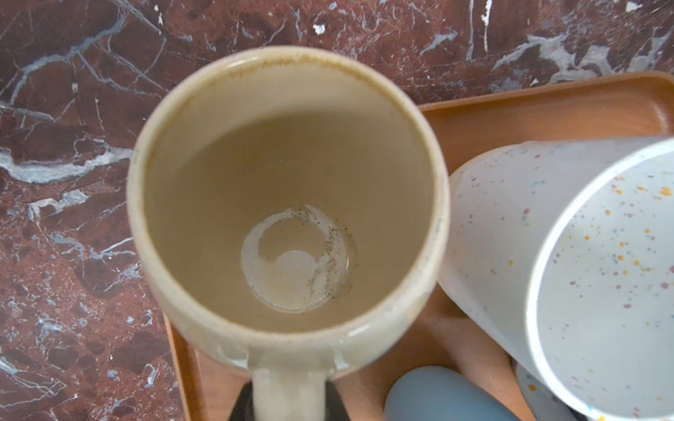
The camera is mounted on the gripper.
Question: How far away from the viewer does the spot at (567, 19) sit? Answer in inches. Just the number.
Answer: 7.8

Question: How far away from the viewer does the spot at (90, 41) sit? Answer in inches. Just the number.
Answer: 6.2

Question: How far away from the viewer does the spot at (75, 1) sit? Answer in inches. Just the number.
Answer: 6.1

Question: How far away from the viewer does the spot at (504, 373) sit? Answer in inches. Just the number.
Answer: 8.8

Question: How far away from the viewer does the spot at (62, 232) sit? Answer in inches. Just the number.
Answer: 6.7

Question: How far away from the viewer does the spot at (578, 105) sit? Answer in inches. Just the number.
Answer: 8.0

